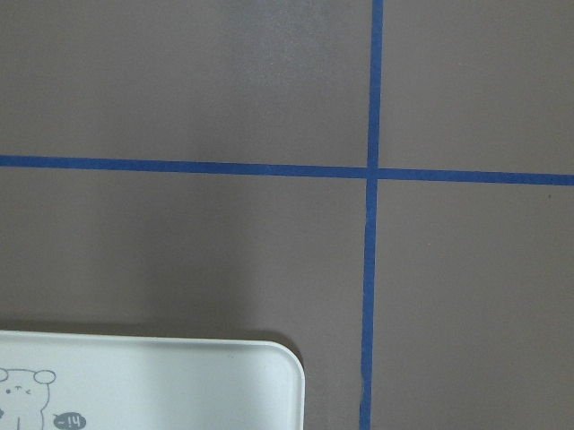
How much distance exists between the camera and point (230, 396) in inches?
14.32

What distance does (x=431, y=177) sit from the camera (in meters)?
0.374

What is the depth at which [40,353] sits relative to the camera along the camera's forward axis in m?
0.361

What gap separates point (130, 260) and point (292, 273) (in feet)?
0.477

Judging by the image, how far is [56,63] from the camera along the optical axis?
37.3 cm

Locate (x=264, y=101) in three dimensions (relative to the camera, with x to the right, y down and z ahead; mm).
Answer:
(-21, -101, 374)

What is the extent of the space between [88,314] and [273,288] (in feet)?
0.544

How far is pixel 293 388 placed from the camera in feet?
1.195

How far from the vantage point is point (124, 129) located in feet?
1.221

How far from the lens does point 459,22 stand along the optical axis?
0.378 m

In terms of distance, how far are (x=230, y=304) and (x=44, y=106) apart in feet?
0.802

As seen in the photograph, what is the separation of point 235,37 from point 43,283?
28.0 centimetres

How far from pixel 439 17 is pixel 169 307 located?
1.181ft

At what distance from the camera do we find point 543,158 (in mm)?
376

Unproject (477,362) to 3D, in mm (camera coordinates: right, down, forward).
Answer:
(171, 134, 371)

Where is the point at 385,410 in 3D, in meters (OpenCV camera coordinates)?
(0.087, 0.176, 0.368)

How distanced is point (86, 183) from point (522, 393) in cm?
43.5

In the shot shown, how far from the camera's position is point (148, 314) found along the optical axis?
368mm
